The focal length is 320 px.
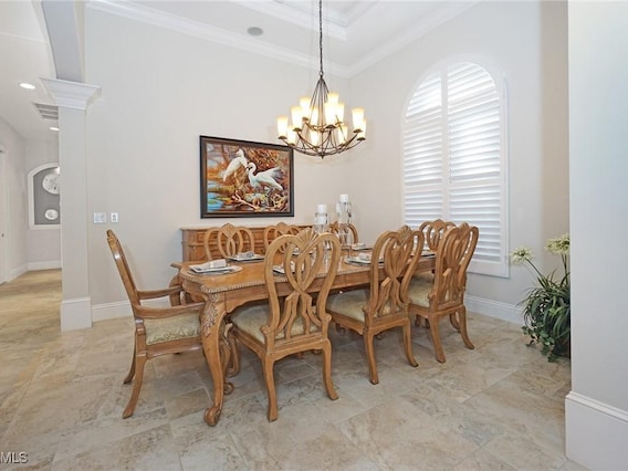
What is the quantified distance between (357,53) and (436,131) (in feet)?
5.95

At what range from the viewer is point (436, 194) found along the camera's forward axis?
3908 millimetres

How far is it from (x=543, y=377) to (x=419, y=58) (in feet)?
12.2

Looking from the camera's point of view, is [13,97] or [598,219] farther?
[13,97]

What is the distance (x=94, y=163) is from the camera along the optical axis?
132 inches

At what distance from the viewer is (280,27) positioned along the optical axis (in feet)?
12.9

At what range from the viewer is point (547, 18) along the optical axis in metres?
2.95

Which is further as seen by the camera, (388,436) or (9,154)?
(9,154)

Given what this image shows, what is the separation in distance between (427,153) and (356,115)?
157 centimetres

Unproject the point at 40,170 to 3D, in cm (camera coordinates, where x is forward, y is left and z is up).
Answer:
(725, 640, 151)

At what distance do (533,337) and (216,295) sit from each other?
8.51 ft

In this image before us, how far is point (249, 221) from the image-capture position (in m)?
4.30

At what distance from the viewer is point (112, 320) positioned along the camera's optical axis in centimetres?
344

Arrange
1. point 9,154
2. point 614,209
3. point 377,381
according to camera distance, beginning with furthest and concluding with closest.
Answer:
point 9,154 → point 377,381 → point 614,209

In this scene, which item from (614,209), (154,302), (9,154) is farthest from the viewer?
(9,154)

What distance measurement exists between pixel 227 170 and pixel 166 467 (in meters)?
3.31

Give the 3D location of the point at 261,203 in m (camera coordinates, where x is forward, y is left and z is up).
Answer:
(4.39, 0.73, 0.44)

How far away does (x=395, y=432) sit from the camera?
1.65 m

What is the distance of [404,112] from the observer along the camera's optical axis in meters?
4.24

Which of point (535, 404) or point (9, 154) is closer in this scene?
point (535, 404)

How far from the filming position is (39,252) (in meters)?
7.31

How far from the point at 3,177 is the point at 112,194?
14.1 ft

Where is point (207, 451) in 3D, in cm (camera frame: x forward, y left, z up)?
(151, 51, -104)
